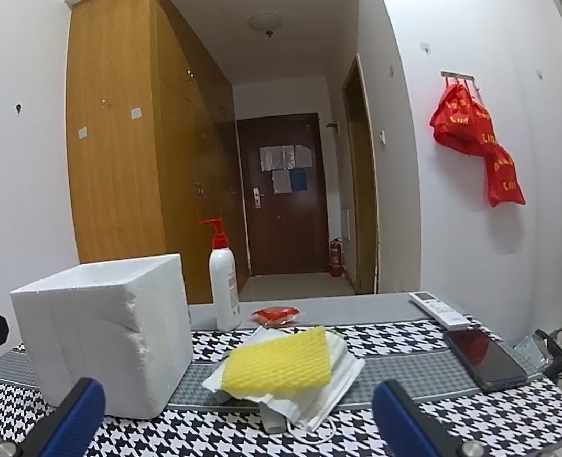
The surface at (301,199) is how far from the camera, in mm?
4081 millimetres
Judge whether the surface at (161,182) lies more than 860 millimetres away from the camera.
yes
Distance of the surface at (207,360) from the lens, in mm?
441 millimetres
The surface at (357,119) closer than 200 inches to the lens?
yes
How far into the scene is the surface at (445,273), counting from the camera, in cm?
141.8 centimetres
